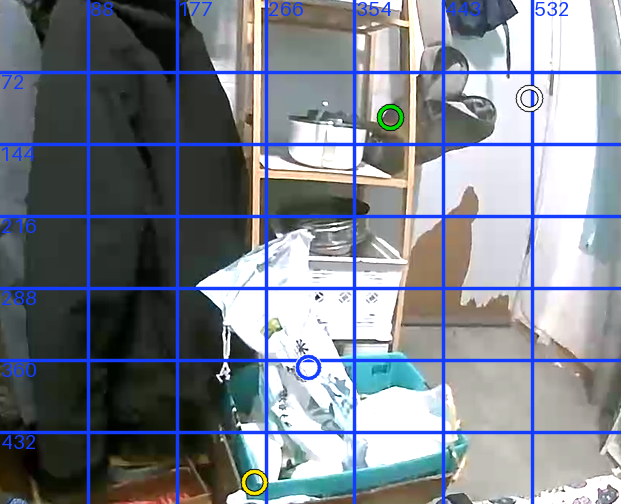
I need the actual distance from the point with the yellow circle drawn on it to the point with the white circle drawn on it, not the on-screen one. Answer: 1.78 m
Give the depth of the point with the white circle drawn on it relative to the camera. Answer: 1.74 m
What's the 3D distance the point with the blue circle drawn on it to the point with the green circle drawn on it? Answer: 0.58 m
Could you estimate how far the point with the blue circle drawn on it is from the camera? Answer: 0.72 m
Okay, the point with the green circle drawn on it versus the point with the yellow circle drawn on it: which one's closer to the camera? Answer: the point with the yellow circle drawn on it
